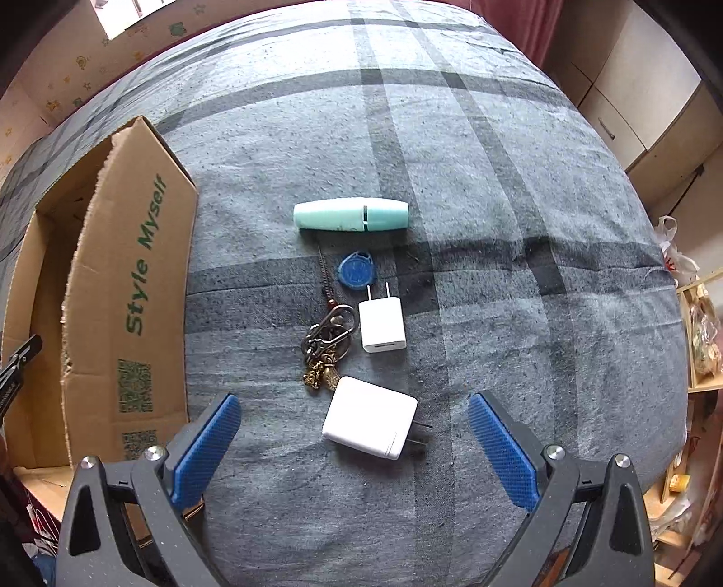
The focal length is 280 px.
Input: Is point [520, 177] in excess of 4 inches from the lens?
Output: yes
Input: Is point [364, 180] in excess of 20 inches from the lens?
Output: no
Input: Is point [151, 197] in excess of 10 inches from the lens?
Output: no
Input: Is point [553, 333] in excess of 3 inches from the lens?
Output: yes
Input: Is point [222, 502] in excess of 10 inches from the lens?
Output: no
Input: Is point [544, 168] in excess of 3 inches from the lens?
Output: yes
